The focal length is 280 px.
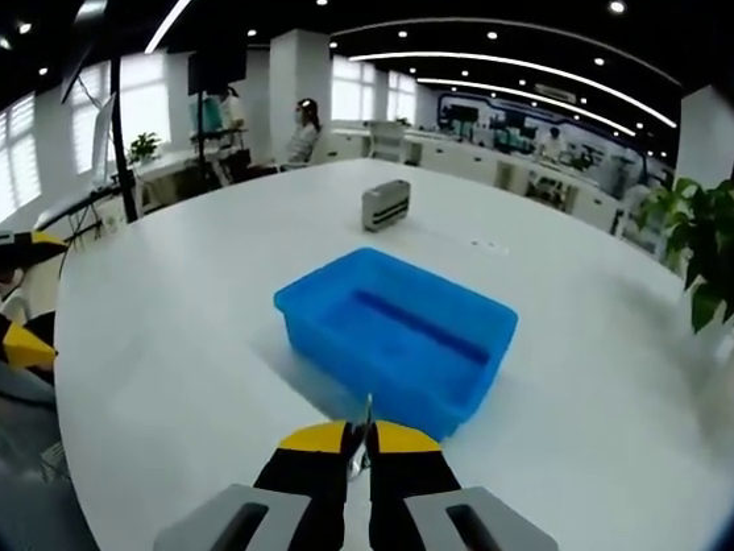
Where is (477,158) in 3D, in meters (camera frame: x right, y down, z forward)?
(1.028, -1.088, 2.285)

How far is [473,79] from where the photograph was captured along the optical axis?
15.004ft

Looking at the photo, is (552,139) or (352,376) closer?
(352,376)

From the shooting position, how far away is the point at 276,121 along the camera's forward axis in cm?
371.7

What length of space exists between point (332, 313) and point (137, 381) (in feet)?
0.675

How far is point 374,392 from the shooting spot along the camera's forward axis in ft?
0.591

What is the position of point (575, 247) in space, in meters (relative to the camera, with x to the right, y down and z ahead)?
(0.472, -0.070, 0.502)

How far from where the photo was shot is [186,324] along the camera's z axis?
244 millimetres

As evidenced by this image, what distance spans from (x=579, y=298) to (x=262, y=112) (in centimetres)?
509.4

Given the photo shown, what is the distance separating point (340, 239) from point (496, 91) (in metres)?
6.285

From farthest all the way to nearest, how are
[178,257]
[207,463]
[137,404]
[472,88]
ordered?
[472,88] → [178,257] → [137,404] → [207,463]

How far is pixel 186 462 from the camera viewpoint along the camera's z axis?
0.129m

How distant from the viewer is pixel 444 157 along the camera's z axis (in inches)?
97.22

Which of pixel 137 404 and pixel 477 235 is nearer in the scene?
pixel 137 404

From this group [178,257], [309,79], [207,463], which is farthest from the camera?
[309,79]

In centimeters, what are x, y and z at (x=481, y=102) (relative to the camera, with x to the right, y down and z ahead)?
(249.2, -376.7, 481.5)

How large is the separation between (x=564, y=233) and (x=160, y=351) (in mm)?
801

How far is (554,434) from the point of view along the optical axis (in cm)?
16.1

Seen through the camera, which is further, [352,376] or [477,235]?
[477,235]

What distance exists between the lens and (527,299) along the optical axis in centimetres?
31.9

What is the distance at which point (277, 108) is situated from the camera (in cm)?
358.6

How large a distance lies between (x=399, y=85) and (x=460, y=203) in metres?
6.222

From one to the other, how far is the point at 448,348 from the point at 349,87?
6.057 m
